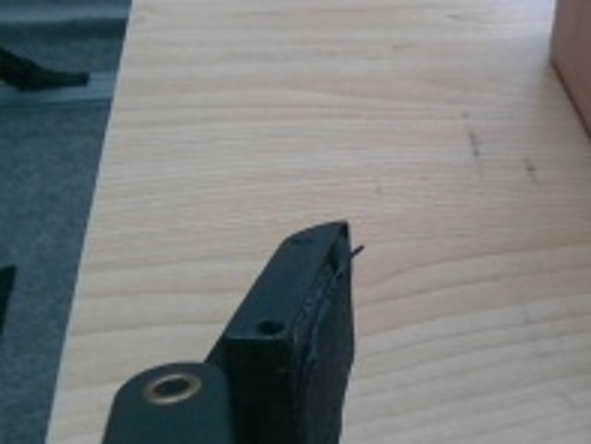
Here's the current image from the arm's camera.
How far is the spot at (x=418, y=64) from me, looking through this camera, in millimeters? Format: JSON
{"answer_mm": 310}

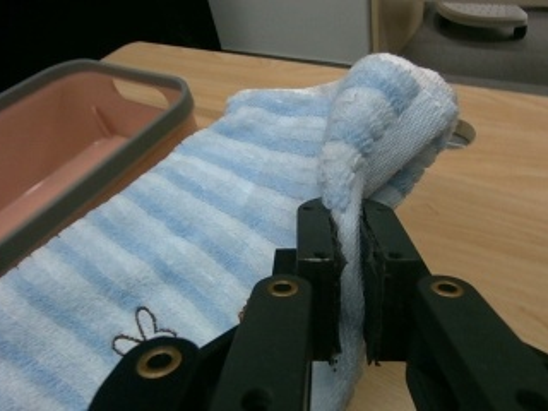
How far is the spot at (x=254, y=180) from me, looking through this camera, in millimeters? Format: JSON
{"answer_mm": 173}

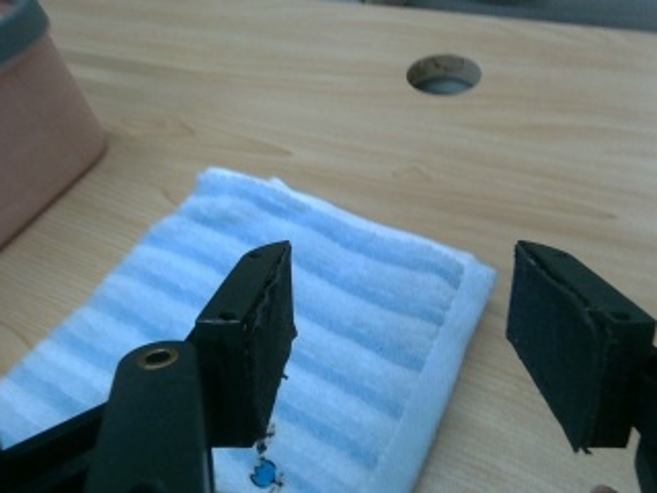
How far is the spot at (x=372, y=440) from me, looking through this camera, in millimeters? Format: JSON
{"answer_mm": 146}

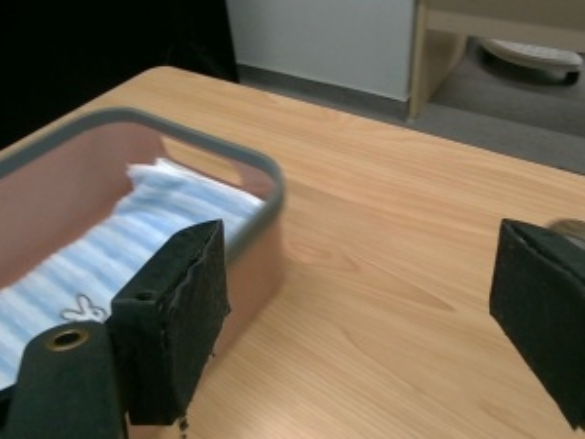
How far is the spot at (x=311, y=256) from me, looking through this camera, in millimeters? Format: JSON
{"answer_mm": 323}

